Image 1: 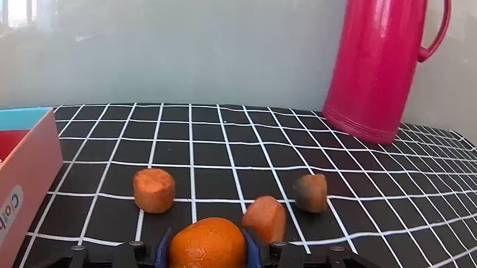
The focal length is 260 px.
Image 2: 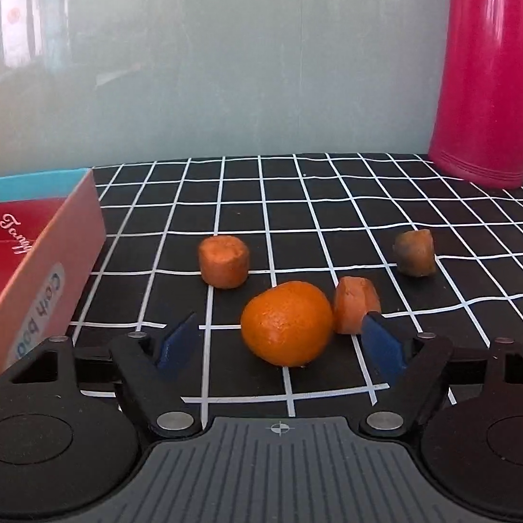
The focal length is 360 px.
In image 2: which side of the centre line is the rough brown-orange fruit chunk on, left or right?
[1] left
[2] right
2

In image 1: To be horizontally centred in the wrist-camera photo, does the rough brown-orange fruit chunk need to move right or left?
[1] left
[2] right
2

